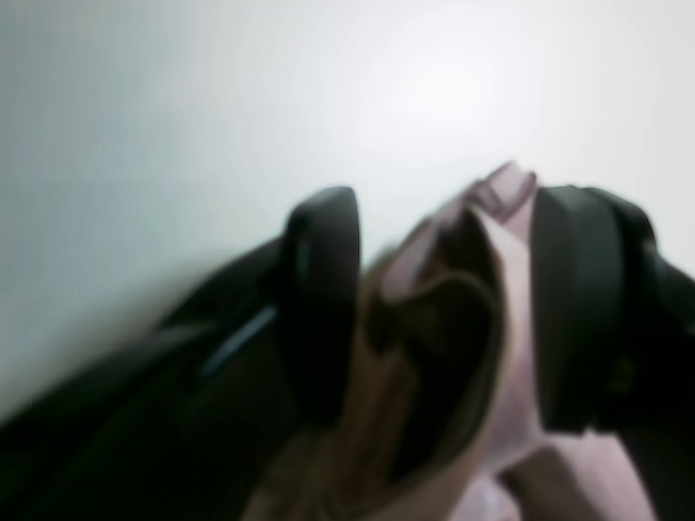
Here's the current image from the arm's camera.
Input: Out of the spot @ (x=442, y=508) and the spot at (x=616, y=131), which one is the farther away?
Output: the spot at (x=616, y=131)
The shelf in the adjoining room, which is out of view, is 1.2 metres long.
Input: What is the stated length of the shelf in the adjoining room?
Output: The shelf in the adjoining room is stated to be 1.2 metres long.
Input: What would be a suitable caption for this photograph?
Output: Pinkish cloth between dark gripper fingers
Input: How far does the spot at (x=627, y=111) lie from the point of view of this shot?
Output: Close to 17.8 cm.
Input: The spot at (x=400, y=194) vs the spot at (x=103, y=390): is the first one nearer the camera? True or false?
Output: False.
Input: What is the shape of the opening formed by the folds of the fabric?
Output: A curved, arch-like loop
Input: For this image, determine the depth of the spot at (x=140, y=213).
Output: It's 14.1 cm away.
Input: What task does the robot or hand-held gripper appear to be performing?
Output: The gripper appears to be grasping or handling a piece of fabric.
